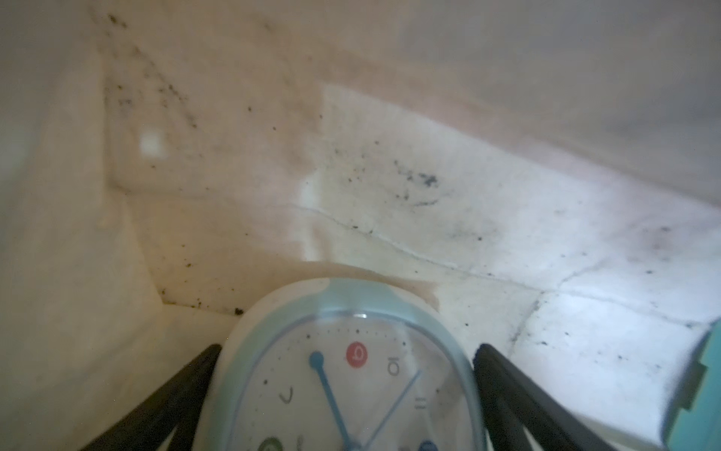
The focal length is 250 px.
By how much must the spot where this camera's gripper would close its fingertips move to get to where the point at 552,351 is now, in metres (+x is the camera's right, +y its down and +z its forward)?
(0.101, 0.011, 0.033)

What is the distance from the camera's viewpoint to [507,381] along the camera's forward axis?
0.250ft

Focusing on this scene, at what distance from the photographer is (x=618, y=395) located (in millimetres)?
121

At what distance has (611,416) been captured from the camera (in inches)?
4.63

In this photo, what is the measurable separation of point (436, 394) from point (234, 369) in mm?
64

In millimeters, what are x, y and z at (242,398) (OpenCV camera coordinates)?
(-32, 48, 74)

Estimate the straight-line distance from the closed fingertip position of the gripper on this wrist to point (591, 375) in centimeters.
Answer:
12.2

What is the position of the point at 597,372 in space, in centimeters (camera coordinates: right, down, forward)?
(12.1, 7.0, 12.5)

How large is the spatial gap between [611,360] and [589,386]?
0.02 meters

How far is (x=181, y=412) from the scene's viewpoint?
0.07m

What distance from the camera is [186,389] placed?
0.243ft

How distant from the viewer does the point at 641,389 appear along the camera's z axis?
12.2 cm

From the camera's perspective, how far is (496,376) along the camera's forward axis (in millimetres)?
82

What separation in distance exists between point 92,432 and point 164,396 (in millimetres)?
69

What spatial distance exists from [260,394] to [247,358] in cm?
1.0

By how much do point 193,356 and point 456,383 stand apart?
4.36 inches

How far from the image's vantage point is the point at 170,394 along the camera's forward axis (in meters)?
0.07

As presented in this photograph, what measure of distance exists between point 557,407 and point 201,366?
10.4 centimetres

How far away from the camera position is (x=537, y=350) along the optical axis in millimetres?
128

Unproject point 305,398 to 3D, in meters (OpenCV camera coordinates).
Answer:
(-0.014, 0.050, 0.077)
